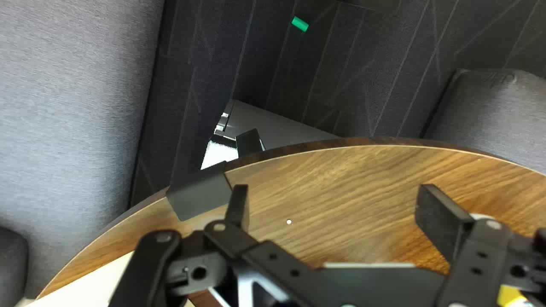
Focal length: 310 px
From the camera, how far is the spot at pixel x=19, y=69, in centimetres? Roughly 87.1 centimetres from the viewpoint.
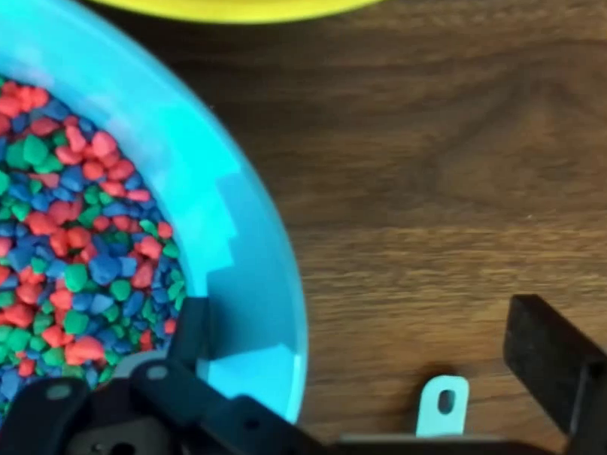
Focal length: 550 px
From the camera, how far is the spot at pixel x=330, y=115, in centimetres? Roughly 17.8 centimetres from the viewpoint.
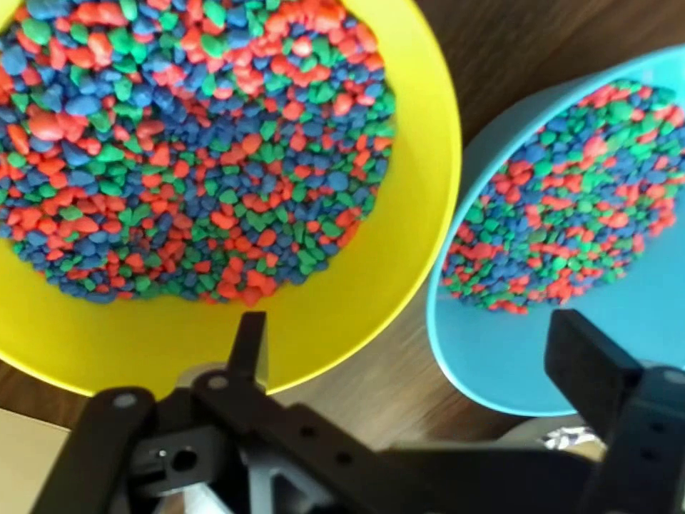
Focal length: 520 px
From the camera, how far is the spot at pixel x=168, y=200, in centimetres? Roughly 21.4 centimetres from the viewpoint.
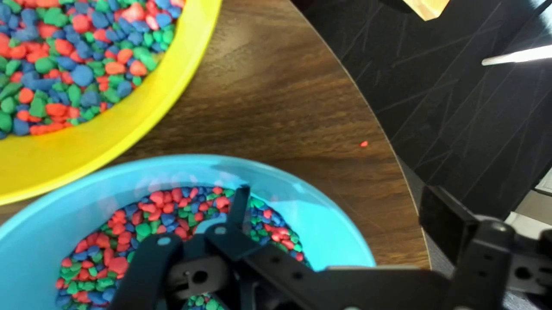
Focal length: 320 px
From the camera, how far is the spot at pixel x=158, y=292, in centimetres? Roughly 8.5 centimetres from the viewpoint.
